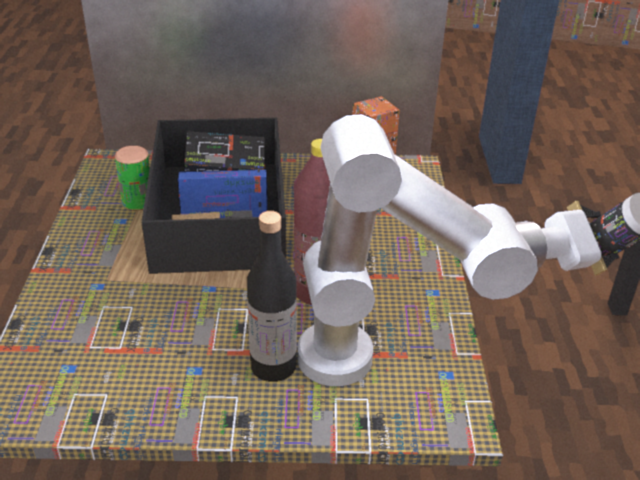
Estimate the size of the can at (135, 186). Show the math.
Physical size ~ 13.2 cm
Edges: (130, 146), (138, 209)
Apparent size = sqrt((138 - 130)**2 + (209 - 146)**2) = 64 px
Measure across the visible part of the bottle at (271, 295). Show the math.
Physical size ~ 7.3 cm
Edges: (247, 297), (295, 295)
Apparent size = sqrt((295 - 247)**2 + (297 - 295)**2) = 48 px
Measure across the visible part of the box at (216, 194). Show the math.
Physical size ~ 17.2 cm
Edges: (180, 195), (266, 193)
Apparent size = sqrt((266 - 180)**2 + (195 - 193)**2) = 86 px
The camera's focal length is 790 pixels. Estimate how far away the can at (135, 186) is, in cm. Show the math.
Distance from the camera = focal length * physical size / apparent size = 790 * 13.2 / 64 = 162.9 cm
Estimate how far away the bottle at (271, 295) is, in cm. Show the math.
Distance from the camera = focal length * physical size / apparent size = 790 * 7.3 / 48 = 120.1 cm
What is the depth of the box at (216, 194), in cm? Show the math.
Distance from the camera = focal length * physical size / apparent size = 790 * 17.2 / 86 = 158.0 cm
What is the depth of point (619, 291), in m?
2.413
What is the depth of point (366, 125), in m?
1.092
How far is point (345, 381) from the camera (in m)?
1.274
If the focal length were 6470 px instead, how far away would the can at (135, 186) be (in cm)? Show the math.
Distance from the camera = focal length * physical size / apparent size = 6470 * 13.2 / 64 = 1334.4 cm
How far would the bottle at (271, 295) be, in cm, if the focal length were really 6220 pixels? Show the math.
Distance from the camera = focal length * physical size / apparent size = 6220 * 7.3 / 48 = 946.0 cm
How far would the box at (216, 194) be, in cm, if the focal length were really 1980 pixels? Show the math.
Distance from the camera = focal length * physical size / apparent size = 1980 * 17.2 / 86 = 396.0 cm
